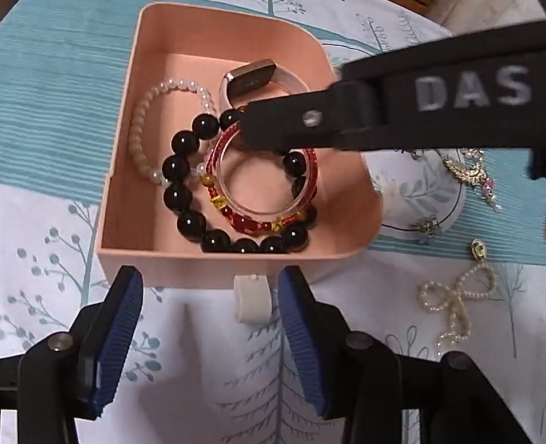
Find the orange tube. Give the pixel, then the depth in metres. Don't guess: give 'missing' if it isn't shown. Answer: missing
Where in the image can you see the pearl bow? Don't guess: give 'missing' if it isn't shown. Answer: (455,305)
